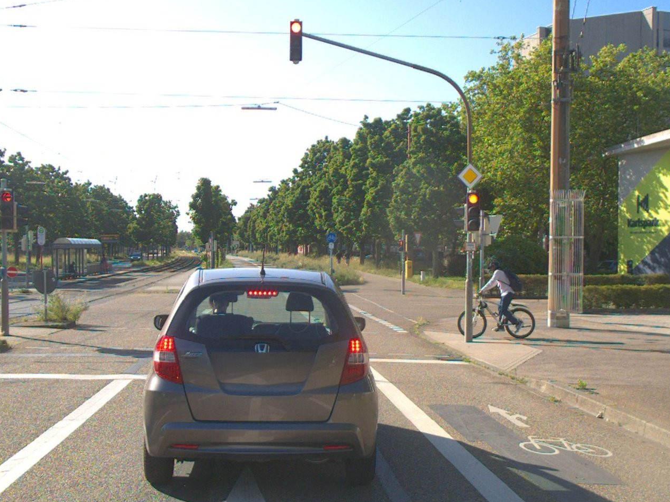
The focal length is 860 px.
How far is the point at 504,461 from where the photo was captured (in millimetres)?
7114

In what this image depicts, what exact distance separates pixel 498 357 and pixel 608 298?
58.3 feet

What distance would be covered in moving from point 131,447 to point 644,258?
49.1 meters

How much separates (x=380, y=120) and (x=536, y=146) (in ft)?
83.6

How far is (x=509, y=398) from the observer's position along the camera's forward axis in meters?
10.9

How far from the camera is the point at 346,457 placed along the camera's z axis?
5677mm

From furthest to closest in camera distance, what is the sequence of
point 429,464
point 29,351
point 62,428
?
point 29,351 > point 62,428 > point 429,464

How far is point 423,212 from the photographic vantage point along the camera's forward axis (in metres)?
52.7

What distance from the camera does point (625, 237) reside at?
5360cm

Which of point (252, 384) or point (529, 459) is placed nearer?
point (252, 384)

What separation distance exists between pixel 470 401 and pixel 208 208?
46.7 m

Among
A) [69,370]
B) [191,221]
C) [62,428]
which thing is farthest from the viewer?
[191,221]

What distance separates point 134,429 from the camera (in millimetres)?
8168

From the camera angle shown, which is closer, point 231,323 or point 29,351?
point 231,323

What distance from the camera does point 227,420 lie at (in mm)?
5633

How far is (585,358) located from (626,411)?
20.1 feet

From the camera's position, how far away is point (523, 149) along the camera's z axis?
5741 centimetres

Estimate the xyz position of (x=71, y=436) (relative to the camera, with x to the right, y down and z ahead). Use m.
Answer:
(-2.42, 1.63, 7.73)

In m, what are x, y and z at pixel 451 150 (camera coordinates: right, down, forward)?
(7.42, -6.12, 55.31)

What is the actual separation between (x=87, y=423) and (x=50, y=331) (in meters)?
12.5

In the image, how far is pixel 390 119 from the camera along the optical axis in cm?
6816

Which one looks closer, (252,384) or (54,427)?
(252,384)

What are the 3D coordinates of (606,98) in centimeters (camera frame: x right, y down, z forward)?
(1648, -882, 5333)
